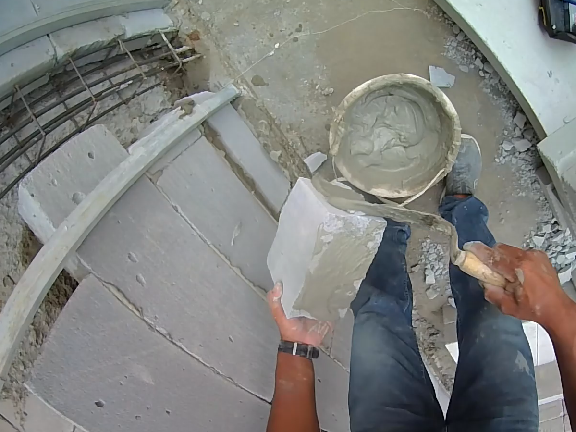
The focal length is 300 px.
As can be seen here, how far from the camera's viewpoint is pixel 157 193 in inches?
19.67

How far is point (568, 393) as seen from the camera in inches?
7.75

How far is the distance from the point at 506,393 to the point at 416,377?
19.1 centimetres

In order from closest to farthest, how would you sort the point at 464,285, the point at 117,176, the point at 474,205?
the point at 117,176
the point at 464,285
the point at 474,205

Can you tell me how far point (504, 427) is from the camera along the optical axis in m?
0.279

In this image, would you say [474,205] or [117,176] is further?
[474,205]

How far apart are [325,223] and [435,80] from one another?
0.531 metres

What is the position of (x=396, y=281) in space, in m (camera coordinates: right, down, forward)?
(0.262, 0.158, 0.671)

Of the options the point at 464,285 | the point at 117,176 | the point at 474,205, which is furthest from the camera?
the point at 474,205

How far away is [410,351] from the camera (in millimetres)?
519

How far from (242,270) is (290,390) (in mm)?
262

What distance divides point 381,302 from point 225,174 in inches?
17.65

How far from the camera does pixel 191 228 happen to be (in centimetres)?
53.3

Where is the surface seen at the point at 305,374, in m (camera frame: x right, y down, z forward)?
(0.020, 0.263, 0.443)

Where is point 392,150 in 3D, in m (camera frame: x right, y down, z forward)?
(0.249, -0.166, 0.680)

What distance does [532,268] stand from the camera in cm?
25.2

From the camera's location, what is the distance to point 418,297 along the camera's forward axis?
3.603ft

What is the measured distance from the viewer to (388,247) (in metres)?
0.755

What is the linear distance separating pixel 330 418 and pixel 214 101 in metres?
0.820

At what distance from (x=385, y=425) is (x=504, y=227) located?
0.766 metres

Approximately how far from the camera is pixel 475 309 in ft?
1.544

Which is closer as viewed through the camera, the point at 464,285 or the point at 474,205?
the point at 464,285
